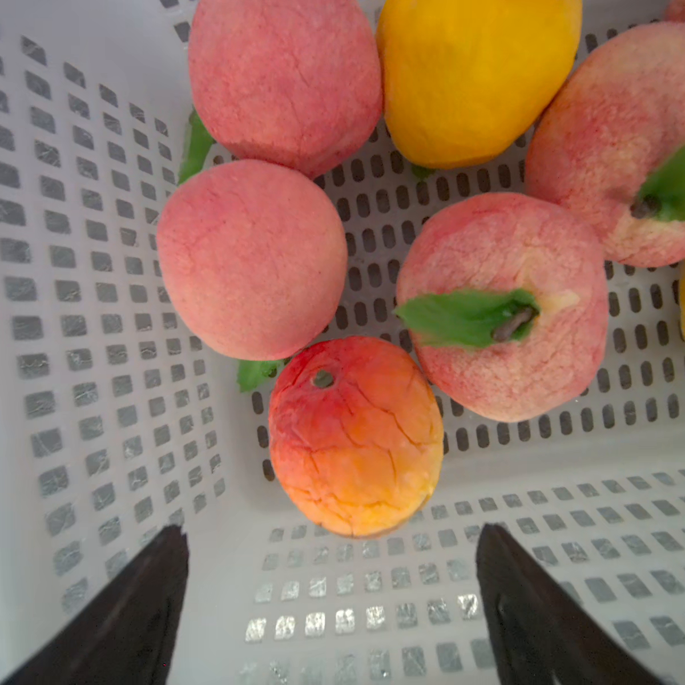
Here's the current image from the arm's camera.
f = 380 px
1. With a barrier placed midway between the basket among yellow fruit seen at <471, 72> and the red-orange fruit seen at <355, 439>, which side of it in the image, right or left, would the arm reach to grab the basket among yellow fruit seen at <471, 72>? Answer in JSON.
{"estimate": "right"}
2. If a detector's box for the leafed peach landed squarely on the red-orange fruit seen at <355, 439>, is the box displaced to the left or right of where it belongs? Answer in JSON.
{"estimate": "left"}
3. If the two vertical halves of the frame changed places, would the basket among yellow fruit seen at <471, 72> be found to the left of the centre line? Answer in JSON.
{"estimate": "yes"}
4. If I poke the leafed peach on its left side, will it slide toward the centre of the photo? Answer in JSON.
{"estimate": "no"}
